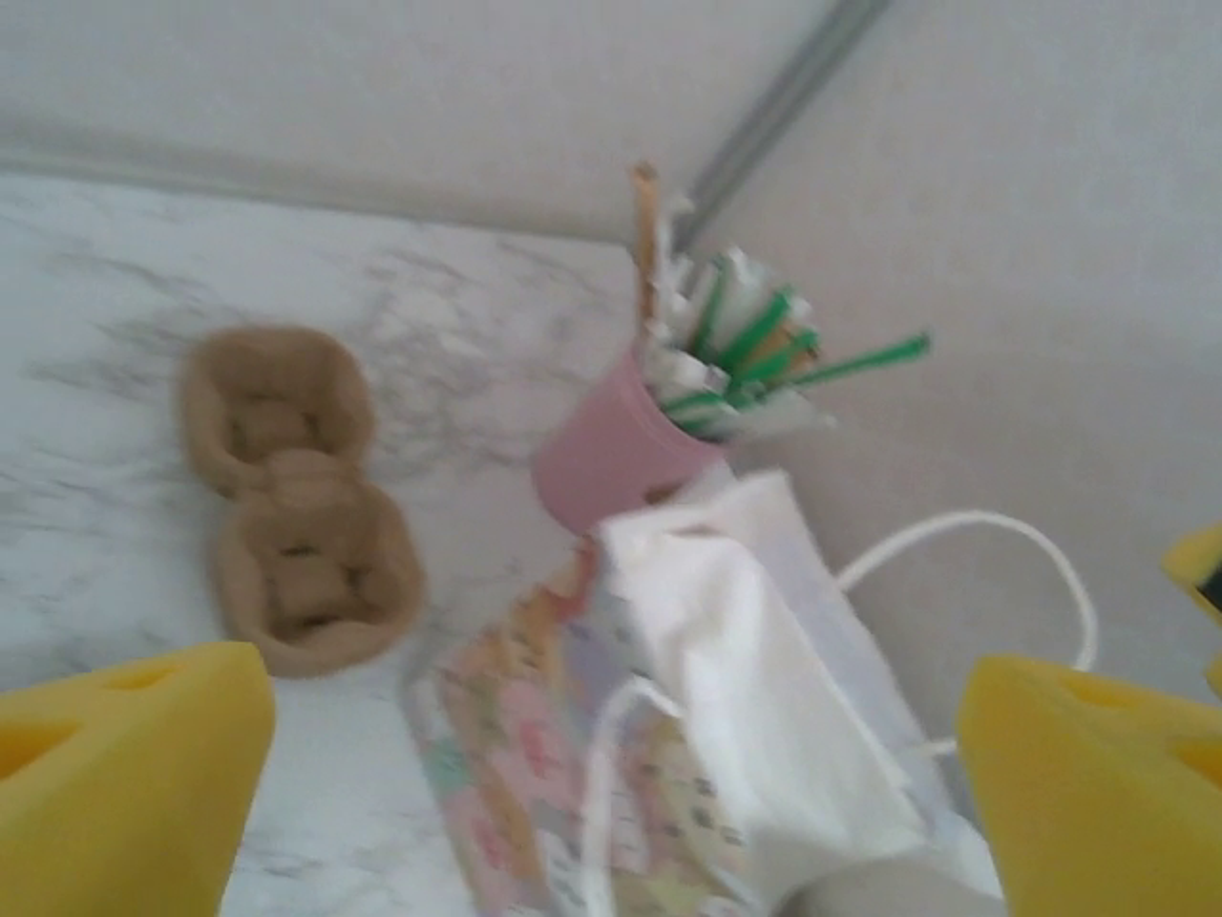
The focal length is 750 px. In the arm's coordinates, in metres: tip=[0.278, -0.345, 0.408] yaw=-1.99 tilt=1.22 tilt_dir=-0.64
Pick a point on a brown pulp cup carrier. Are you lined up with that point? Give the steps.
Brown pulp cup carrier: pixel (316, 572)
Spot straight below the gripper: (201, 914)
Error right in the picture ≈ 0.004 m
Error up in the picture ≈ 0.176 m
Picture right, in the arm's axes = (cos(yaw), sin(yaw)) = (cos(-1.99), sin(-1.99)) = (-0.407, -0.913)
Picture up, in the arm's axes = (-sin(yaw), cos(yaw)) = (0.913, -0.407)
Move = error right × picture right + error up × picture up = 0.004 × (-0.407, -0.913) + 0.176 × (0.913, -0.407) = (0.159, -0.075) m
Target = tip + move = (0.278, -0.345) + (0.159, -0.075) = (0.437, -0.420) m
Length of the move = √(0.159² + (-0.075)²) = 0.176 m
Lined up (within 0.02 m)? 0.176 ≥ 0.02, so no
